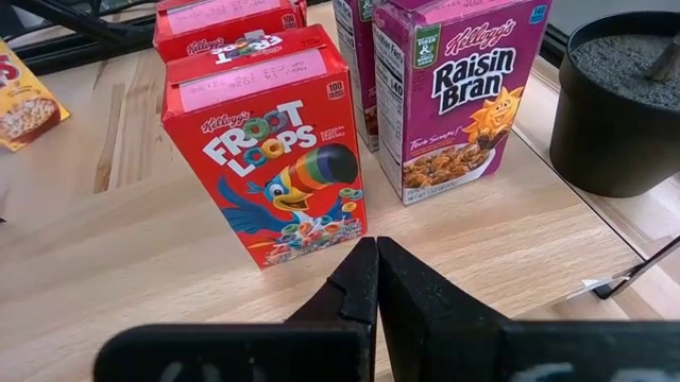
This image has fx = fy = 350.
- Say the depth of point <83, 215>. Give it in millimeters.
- Approximately 261 millimeters.
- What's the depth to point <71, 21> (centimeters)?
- I'd say 48 centimeters.
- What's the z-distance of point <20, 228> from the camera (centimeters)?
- 26 centimeters.
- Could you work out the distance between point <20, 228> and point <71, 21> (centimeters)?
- Looks like 37 centimeters.
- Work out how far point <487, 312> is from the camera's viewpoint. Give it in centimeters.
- Depth: 6 centimeters.
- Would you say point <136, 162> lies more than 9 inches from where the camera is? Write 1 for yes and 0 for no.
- 1
